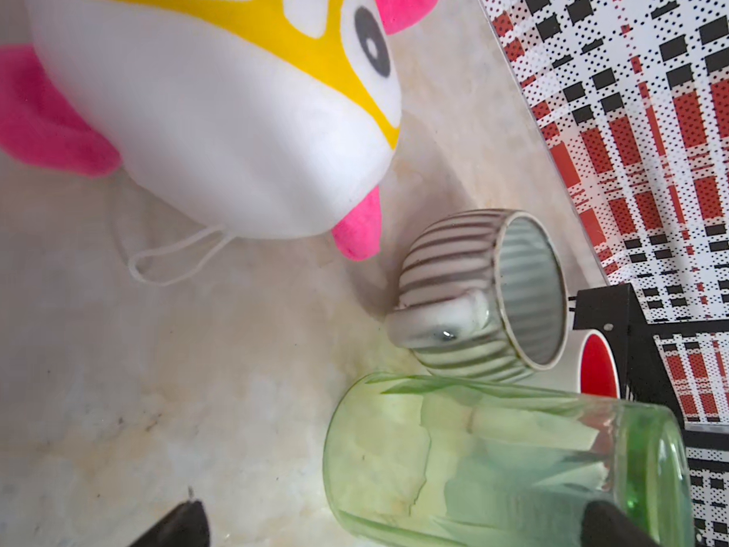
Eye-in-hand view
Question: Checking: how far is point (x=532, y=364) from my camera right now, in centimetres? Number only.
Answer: 19.3

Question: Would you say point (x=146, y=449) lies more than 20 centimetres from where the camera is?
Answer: No

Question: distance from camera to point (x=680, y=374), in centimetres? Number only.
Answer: 73.2

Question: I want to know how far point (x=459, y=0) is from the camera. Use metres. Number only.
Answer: 0.366

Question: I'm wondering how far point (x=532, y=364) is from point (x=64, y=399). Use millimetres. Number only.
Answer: 191

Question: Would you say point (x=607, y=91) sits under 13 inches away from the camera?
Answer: No

